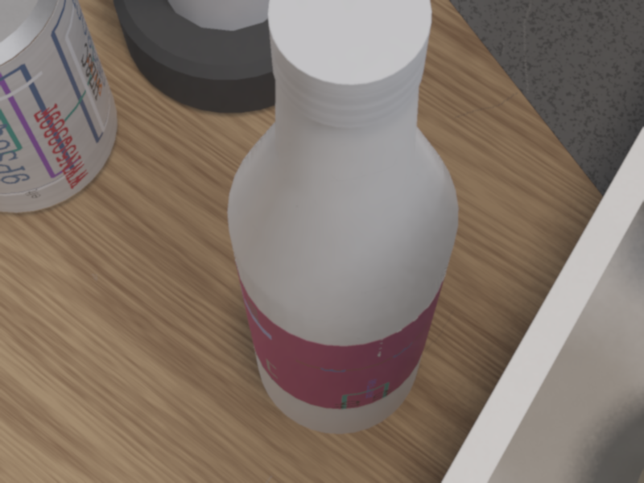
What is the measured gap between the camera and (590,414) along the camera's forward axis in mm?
412

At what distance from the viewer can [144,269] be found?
43.7 centimetres

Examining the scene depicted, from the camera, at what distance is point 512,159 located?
453 millimetres

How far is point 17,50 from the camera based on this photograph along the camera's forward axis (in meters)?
0.349

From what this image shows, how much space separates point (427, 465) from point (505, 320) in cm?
6.3

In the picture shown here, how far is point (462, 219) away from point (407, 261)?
0.566ft

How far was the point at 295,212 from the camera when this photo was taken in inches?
10.24

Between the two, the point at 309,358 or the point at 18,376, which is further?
the point at 18,376

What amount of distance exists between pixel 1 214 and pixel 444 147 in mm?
177

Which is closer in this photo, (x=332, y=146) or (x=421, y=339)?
(x=332, y=146)

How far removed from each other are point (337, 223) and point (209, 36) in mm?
197

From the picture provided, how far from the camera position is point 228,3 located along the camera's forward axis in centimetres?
41.7

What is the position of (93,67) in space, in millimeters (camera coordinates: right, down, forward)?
(-82, -63, 408)

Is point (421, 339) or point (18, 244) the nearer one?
point (421, 339)

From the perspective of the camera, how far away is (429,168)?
0.885 ft

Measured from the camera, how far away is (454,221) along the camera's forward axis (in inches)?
11.44

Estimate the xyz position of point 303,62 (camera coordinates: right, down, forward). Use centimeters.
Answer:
(-0.3, -3.2, 20.5)
